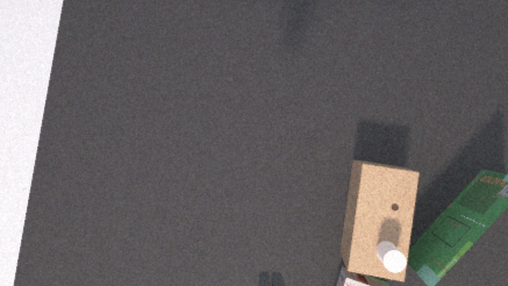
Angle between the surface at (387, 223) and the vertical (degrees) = 90
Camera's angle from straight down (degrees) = 6
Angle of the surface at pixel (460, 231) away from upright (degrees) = 0
